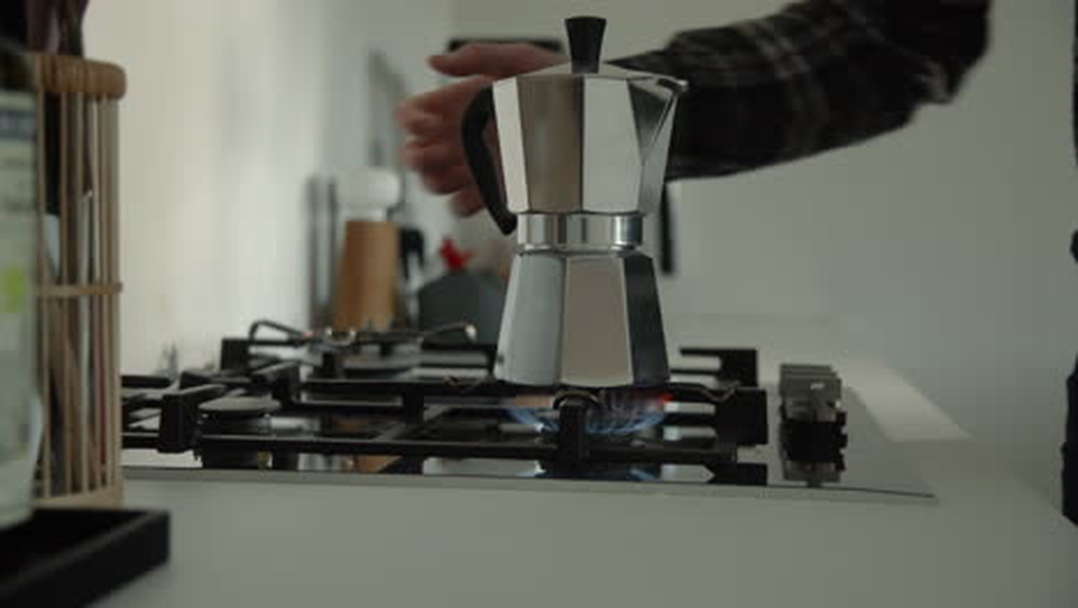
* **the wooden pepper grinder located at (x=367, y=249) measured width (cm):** 5.7
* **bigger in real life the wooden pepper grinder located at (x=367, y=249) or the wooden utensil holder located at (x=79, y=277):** wooden utensil holder
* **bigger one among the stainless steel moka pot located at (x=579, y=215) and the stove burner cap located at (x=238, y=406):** stainless steel moka pot
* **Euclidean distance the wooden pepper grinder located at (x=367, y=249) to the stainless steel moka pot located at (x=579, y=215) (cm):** 82.3
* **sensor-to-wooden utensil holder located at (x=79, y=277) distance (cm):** 89.8
